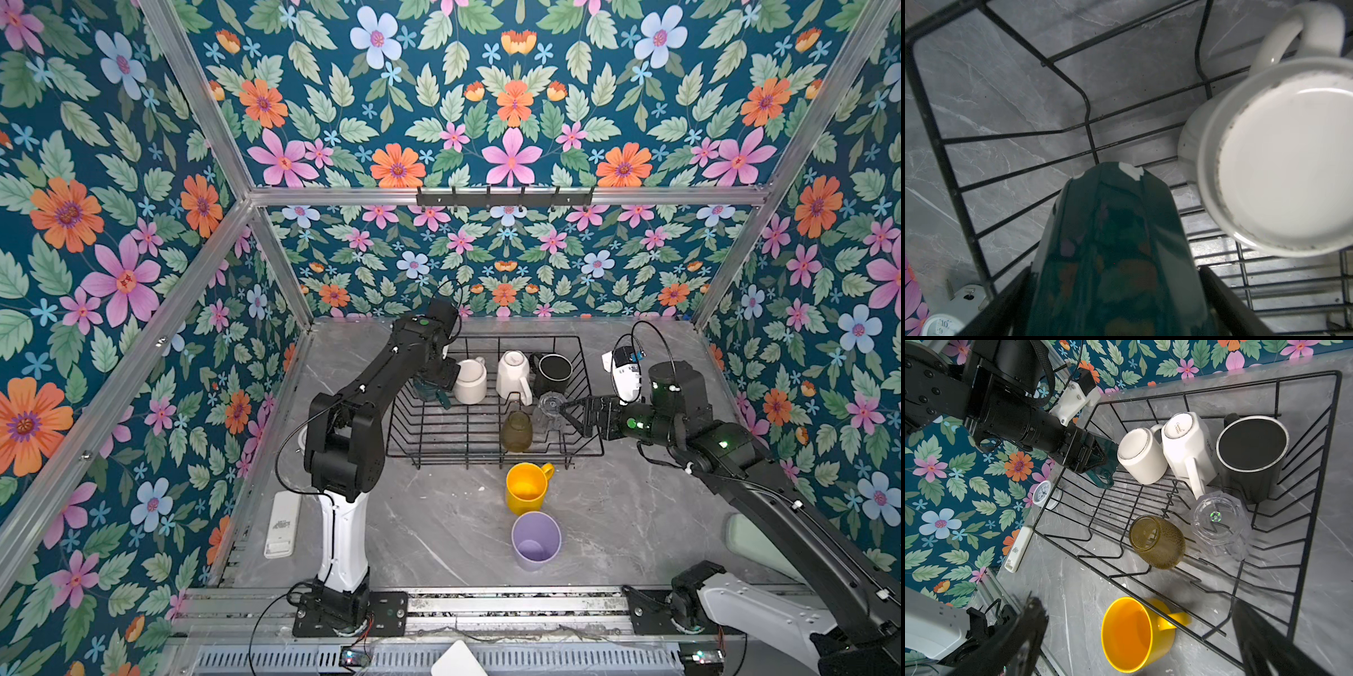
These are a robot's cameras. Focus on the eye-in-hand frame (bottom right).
In its own frame, the gripper should go toward the yellow mug at (1126,633) by 1.6 centimeters left and 22.9 centimeters down.
Moving straight along its axis, the tool tip reaches the level of the yellow mug at (1126,633) after 12.1 centimeters.
